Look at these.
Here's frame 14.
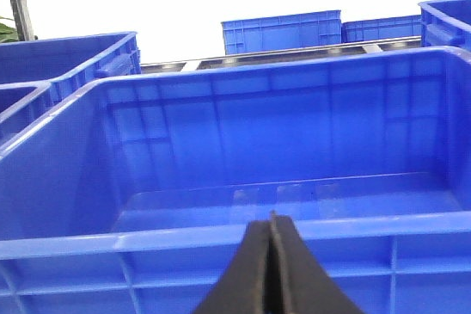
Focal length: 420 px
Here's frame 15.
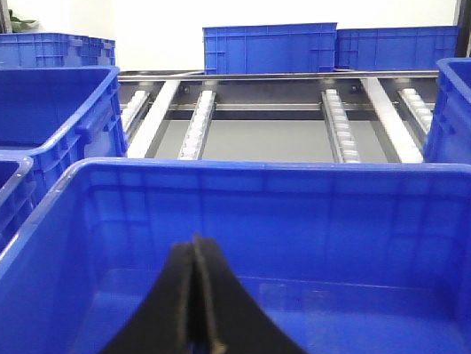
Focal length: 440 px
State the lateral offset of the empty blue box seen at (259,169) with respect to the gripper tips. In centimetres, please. 7.2cm to the right
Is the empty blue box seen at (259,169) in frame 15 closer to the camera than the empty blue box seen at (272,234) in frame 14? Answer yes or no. No
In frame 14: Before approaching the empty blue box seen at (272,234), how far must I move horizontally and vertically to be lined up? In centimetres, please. 0.0cm to the left, 1.3cm up
